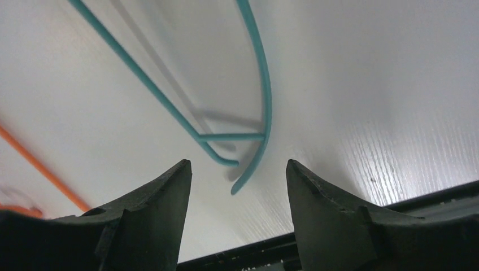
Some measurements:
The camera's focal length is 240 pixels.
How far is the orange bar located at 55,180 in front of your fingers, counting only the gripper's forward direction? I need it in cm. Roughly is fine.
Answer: Approximately 5 cm.
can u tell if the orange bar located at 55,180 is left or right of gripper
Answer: Left.
